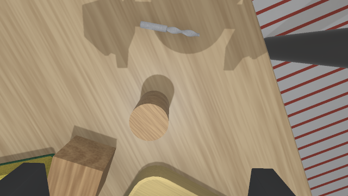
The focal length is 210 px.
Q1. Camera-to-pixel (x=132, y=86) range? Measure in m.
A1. 0.241 metres

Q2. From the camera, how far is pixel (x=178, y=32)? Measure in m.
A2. 0.225 metres

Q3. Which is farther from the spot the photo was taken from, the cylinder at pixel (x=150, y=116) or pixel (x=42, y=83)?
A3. Pixel (x=42, y=83)

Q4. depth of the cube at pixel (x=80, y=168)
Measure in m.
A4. 0.208 metres

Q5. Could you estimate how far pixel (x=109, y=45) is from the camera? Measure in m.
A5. 0.230 metres

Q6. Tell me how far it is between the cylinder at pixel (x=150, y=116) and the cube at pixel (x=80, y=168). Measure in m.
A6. 0.093 metres

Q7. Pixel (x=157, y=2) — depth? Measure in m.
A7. 0.221 metres

